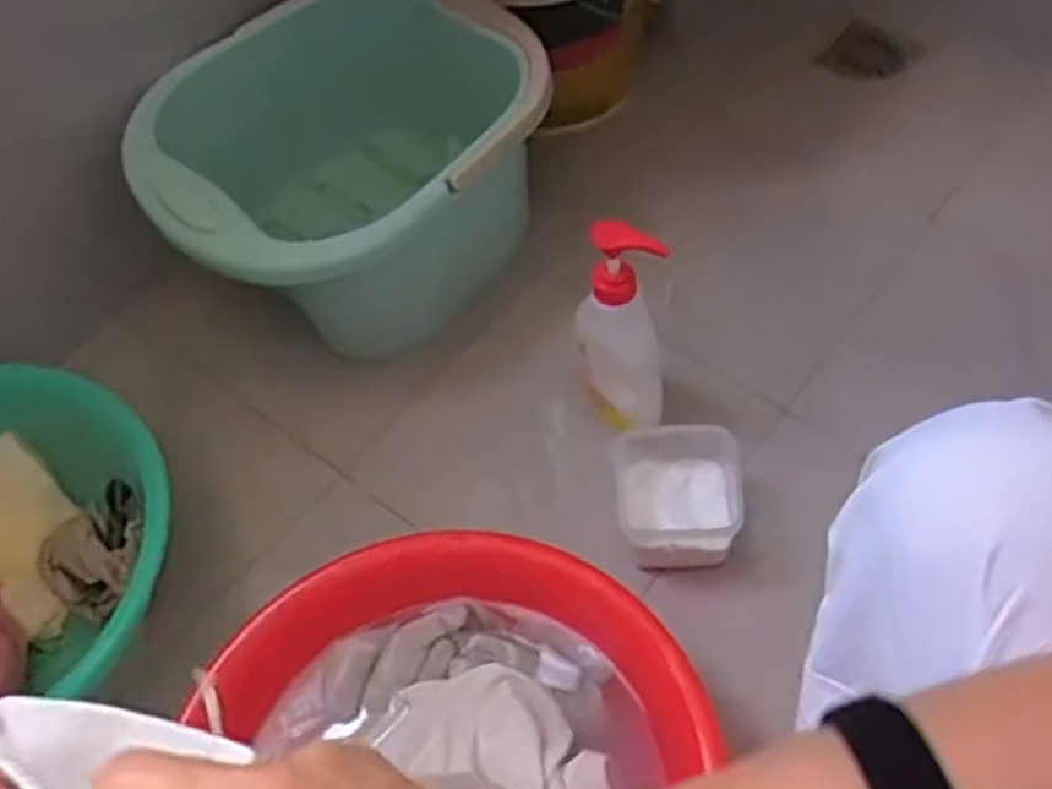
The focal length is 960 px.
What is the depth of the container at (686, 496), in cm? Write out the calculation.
Opposite edges: (678, 425), (678, 568)
Actual size ≈ 12.7 cm
Size in the image = 568 - 425 = 143 px
Distance from the camera = focal length * actual size / size in the image = 960 * 12.7 / 143 = 85.3 cm
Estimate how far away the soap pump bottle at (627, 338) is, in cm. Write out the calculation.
Opposite edges: (623, 221), (616, 428)
Actual size ≈ 17.6 cm
Size in the image = sqrt((623 - 616)^2 + (428 - 221)^2) = 207 px
Distance from the camera = focal length * actual size / size in the image = 960 * 17.6 / 207 = 81.6 cm
